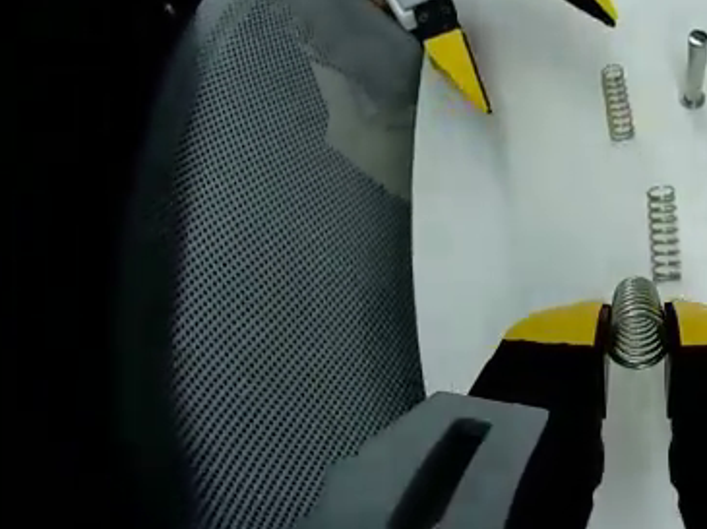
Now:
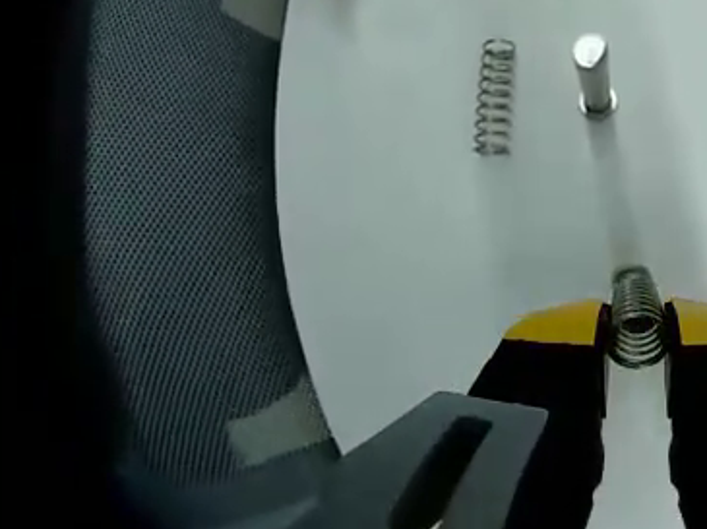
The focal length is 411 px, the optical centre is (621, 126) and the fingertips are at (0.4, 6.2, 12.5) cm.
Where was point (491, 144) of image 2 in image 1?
[667, 273]
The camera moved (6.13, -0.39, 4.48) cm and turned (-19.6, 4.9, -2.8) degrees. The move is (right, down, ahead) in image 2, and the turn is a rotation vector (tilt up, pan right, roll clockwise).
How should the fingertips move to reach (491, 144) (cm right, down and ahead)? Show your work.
Match in image 1: (667, 273)
Lens distortion: small
Corrected for the turn = (667, 273) rotated by (19.6, -4.9, 2.8) degrees = (626, 127)
Shift in x = 626 - 491 = 135 px
Pixels from centre = 626 - 621 = 5 px
Depth = (focal length * move right - pixels from centre * move ahead) / shift = (411 * 6.13 - 5 * 4.48) / 135 = (2519.43 - 22.4) / 135 = 2497.03 / 135 = 18.5 cm
Right of the camera ~ -6.1 cm
Down from the camera ~ 0.8 cm
Offset = (right, down, depth) - fingertips = (-6.1, 0.8, 18.5) - (0.4, 6.2, 12.5) = (-6.5, -5.4, 6.0) cm
Between the fingers? no
